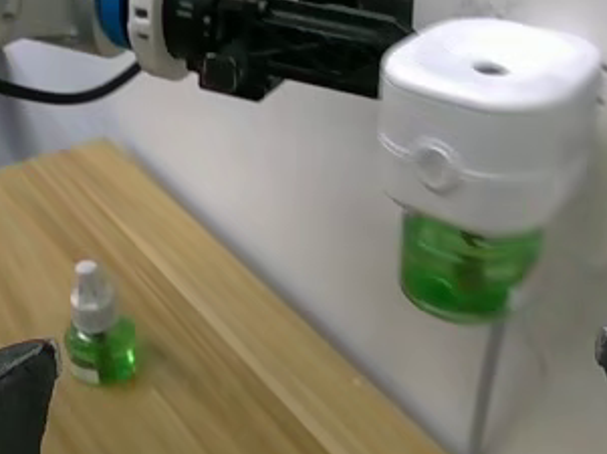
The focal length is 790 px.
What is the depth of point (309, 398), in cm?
49.0
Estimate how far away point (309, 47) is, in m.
0.266
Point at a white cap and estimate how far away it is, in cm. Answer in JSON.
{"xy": [95, 309], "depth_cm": 49.2}
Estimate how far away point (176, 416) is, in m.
0.480
